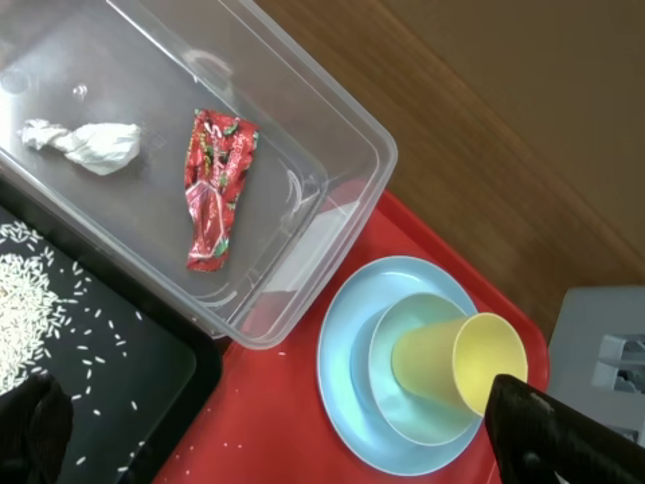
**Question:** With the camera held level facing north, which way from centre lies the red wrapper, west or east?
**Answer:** West.

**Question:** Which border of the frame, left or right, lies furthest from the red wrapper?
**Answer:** Right.

